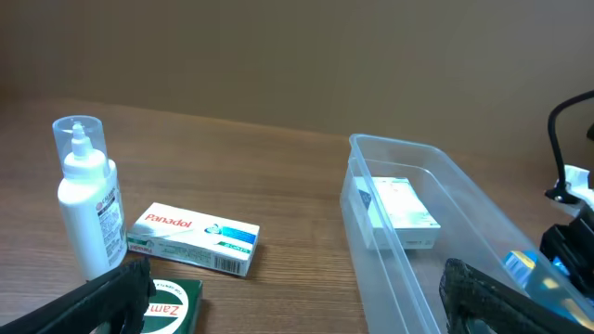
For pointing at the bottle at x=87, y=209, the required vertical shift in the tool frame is down.
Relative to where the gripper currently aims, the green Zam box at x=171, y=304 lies 9.6 cm left and 12.2 cm down.
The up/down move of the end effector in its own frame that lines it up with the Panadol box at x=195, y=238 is 11.5 cm down.
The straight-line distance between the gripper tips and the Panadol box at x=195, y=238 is 21.7 cm.
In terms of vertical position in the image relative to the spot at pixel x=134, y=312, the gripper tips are further up.
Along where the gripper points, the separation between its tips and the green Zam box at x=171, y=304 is 8.7 cm.
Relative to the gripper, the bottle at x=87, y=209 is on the left.
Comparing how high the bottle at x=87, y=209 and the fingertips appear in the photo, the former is higher.
